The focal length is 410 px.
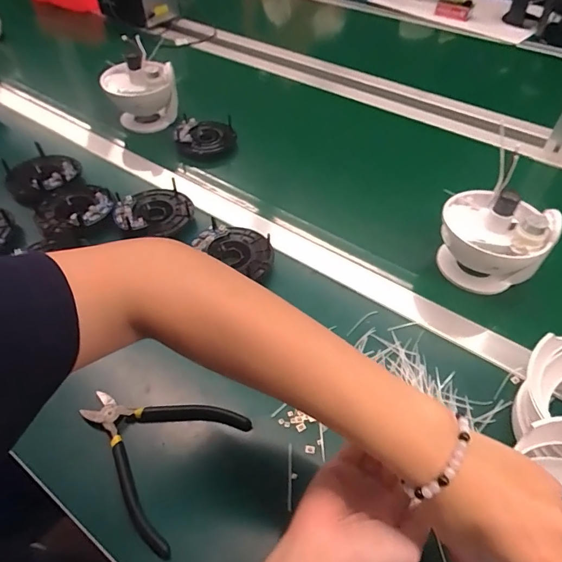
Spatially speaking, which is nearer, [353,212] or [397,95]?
[397,95]

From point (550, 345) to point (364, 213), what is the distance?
694 mm

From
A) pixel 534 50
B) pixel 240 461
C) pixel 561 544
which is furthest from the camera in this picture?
pixel 534 50

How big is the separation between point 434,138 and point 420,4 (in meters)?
0.806

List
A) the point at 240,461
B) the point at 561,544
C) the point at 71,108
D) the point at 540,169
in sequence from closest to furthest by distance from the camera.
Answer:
the point at 561,544 → the point at 240,461 → the point at 540,169 → the point at 71,108

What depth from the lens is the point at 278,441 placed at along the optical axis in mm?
384

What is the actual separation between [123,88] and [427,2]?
3.751 ft

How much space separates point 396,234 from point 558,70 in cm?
66.9

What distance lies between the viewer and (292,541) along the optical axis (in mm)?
260

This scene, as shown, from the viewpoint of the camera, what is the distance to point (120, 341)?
0.781ft

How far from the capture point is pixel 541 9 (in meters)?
1.143

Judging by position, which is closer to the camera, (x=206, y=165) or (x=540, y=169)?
(x=206, y=165)

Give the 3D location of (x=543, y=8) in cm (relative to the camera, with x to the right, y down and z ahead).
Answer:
(71.6, -74.1, 112.5)

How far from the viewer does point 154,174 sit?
690 millimetres

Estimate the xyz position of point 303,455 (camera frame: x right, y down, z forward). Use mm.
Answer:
(20, 157, 370)

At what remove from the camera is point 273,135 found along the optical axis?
0.998m

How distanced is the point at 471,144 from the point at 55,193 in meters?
0.765

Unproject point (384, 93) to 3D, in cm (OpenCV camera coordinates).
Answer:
(21.4, -38.7, 85.2)

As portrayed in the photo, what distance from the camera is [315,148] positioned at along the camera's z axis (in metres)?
0.981

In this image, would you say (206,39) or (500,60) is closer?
(206,39)

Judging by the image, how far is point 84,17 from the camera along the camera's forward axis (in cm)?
113.3

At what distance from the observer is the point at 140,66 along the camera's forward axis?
680mm

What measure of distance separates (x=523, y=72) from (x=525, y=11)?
16.9 cm
